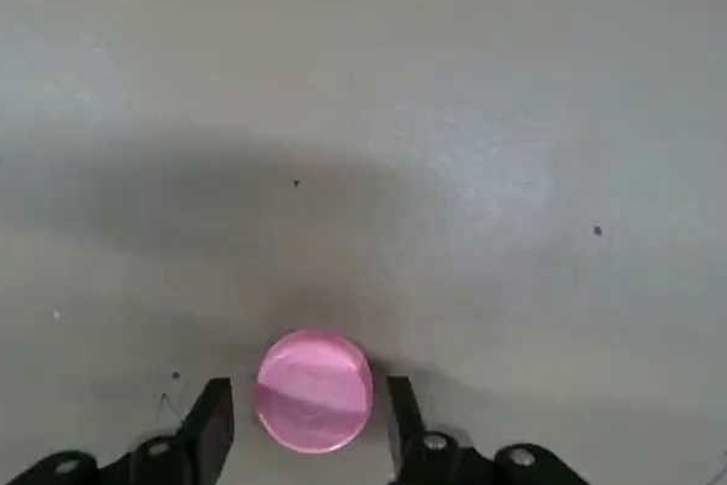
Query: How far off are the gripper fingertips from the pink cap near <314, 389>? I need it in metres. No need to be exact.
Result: 0.01
